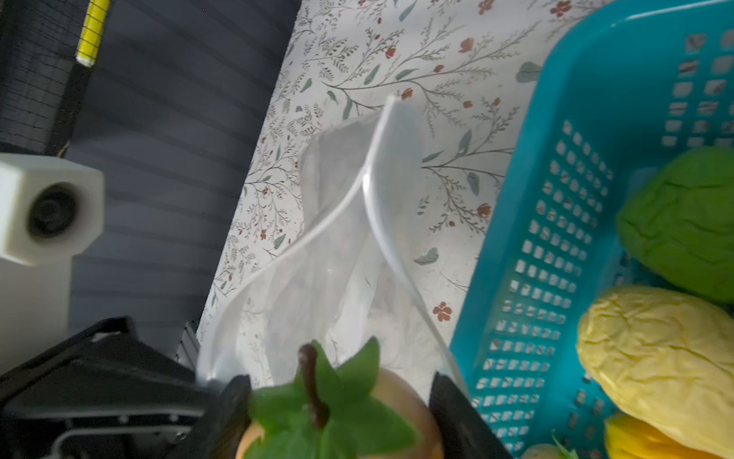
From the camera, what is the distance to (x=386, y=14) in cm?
40.6

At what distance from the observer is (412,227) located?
0.319 meters

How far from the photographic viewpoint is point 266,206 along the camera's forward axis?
50.6cm

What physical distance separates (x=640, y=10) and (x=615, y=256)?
13.7 centimetres

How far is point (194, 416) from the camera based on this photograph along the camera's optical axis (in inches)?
3.93

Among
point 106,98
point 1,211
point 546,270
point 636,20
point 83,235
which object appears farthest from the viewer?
point 106,98

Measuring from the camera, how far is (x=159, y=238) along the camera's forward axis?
1.780 feet

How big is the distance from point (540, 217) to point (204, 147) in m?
0.584

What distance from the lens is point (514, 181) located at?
16.3 centimetres

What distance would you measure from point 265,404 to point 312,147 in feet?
1.285

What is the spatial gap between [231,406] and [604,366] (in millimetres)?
185

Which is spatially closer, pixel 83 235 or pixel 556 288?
pixel 83 235

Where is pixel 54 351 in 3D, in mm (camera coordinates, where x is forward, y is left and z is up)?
(113, 128, -47)

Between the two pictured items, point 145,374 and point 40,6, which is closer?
point 145,374

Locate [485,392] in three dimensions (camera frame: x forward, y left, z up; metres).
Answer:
(0.175, -0.065, -0.085)

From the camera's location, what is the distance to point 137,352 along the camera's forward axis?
0.117 metres

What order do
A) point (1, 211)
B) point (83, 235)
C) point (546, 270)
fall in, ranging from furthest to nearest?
point (546, 270)
point (83, 235)
point (1, 211)

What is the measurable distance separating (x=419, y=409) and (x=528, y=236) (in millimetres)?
120

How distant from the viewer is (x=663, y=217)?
0.157 meters

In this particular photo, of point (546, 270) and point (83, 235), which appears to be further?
point (546, 270)

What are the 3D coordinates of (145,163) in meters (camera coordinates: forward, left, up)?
(0.495, 0.392, 0.109)

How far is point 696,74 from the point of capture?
15.7 centimetres

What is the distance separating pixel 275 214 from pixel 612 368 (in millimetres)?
435
